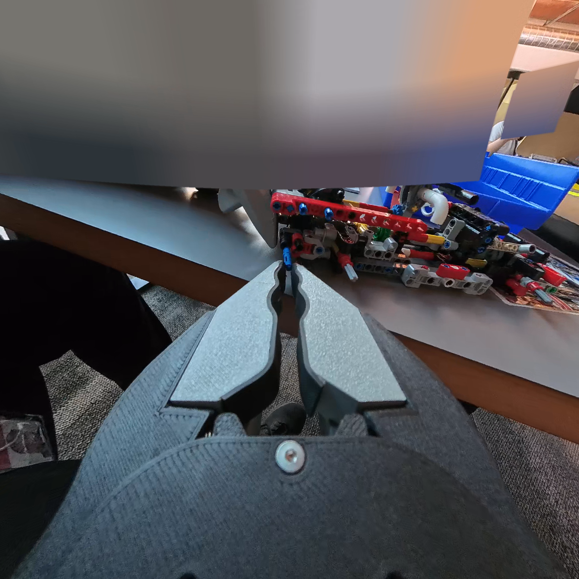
### whether the long red beam at column 344, row 214 is farther from the viewer than point column 42, row 311
(Y/N)
N

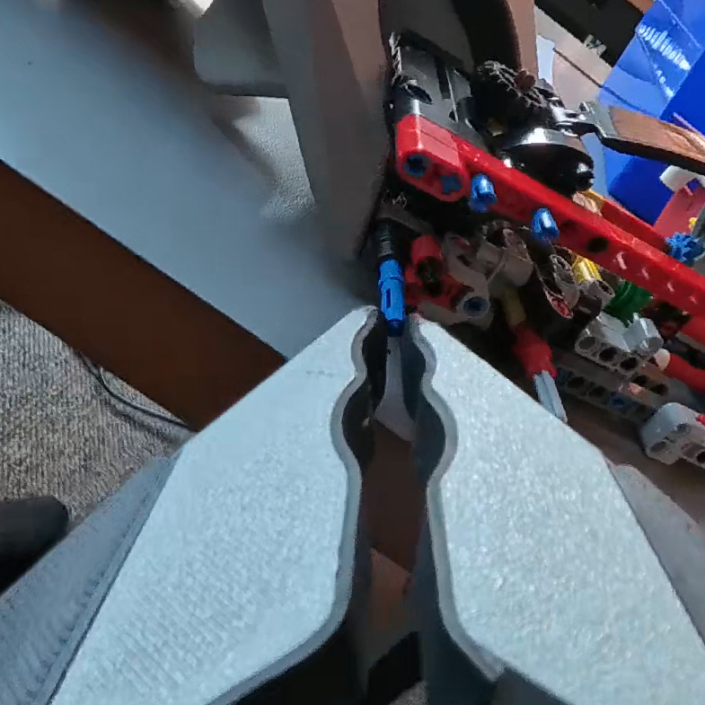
### whether point column 143, row 416 is farther from the viewer than point column 106, row 207
(Y/N)
Y

